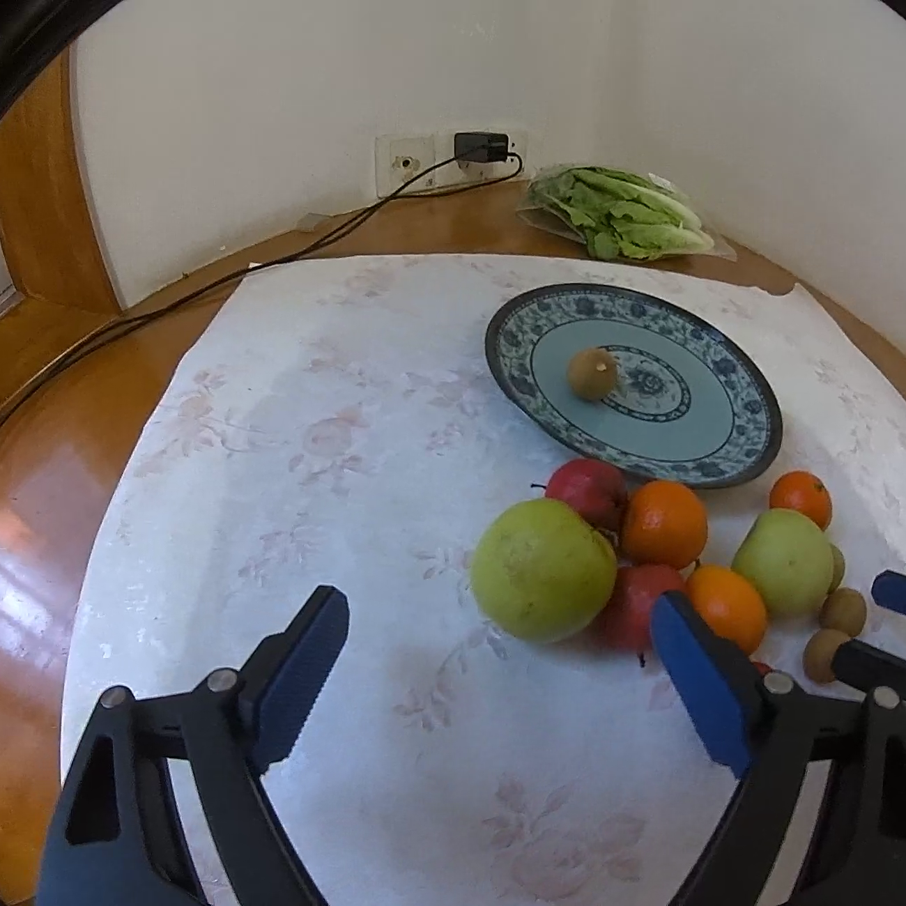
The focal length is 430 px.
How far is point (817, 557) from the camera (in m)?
0.126
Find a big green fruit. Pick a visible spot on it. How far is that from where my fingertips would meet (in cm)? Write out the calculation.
Where the fingertips would meet: at (498, 587), depth ≈ 13.1 cm
Big green fruit: at (543, 570), depth ≈ 11.6 cm
Forward = object depth − fingertip depth = 11.6 − 13.1 = -1.5 cm
Right of the fingertips ≈ 1.3 cm
Down from the fingertips ≈ -0.9 cm
Distance = √(forward² + right² + down²) = √((-1.5)² + 1.3² + (-0.9)²) = 2.2 cm
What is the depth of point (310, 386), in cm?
21.3
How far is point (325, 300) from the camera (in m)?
0.273
